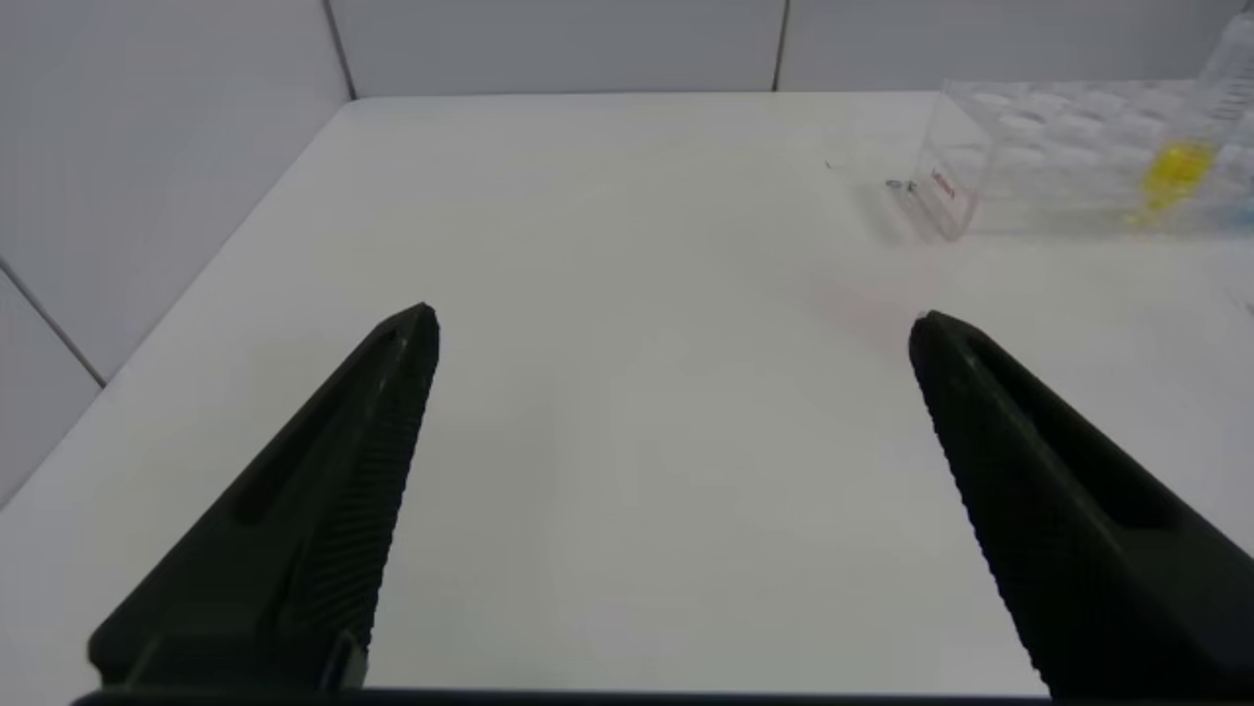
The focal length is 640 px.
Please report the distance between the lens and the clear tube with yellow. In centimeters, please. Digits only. 39.6
